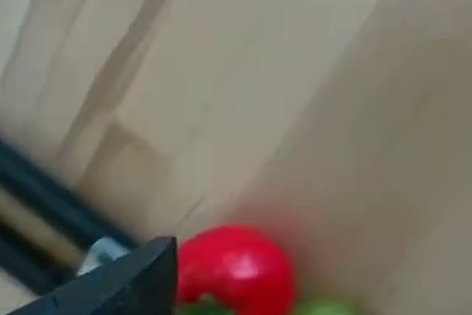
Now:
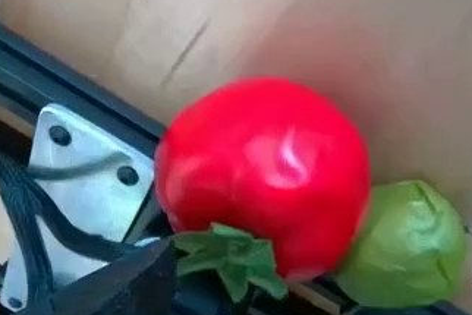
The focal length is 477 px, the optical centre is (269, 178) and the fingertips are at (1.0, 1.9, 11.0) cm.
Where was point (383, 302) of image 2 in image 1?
out of view
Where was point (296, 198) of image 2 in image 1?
[250, 284]
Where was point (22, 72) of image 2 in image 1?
[85, 219]
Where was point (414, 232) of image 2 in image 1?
out of view
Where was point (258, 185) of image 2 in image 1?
[228, 277]
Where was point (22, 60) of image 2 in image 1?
[84, 214]
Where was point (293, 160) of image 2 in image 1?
[249, 264]
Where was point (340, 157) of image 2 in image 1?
[276, 266]
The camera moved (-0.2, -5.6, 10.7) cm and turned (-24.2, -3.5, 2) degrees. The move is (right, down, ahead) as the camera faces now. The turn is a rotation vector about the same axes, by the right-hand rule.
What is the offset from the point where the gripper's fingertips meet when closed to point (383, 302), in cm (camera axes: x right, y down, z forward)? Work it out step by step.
Same point in image 1: out of view, so can't triangulate
Depth ~ 18.4 cm
Right of the camera = (x - centre x) * depth / focal length = (383 - 269) * 18.4 / 477 = 4.4 cm
Down from the camera = (y - centre y) * depth / focal length = (302 - 178) * 18.4 / 477 = 4.8 cm
From the fingertips = (right, down, depth) - fingertips = (4.4, 4.8, 18.4) - (1.0, 1.9, 11.0) = (3.4, 2.9, 7.4) cm
Between the fingers? no
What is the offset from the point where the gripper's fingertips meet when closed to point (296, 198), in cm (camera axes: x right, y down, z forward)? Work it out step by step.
Same point in image 1: (250, 284)
Lens distortion: small
Without the rotation = (250, 284) rotated by (24.2, 3.5, -2) degrees = (280, 80)
Parallax in y = 80 - 198 = -118 px
Pixels from centre = 80 - 178 = -98 px
Depth = (focal length * move down - pixels from centre * move ahead) / parallax = (477 * (-5.6) - (-98) * 10.7) / (-118) = (-2671.2 - (-1048.6)) / (-118) = -1622.6 / (-118) = 13.8 cm
Right of the camera = (x - centre x) * depth / focal length = (296 - 269) * 13.8 / 477 = 0.8 cm
Down from the camera = (y - centre y) * depth / focal length = (198 - 178) * 13.8 / 477 = 0.6 cm
From the fingertips = (right, down, depth) - fingertips = (0.8, 0.6, 13.8) - (1.0, 1.9, 11.0) = (-0.2, -1.3, 2.8) cm
Between the fingers? no
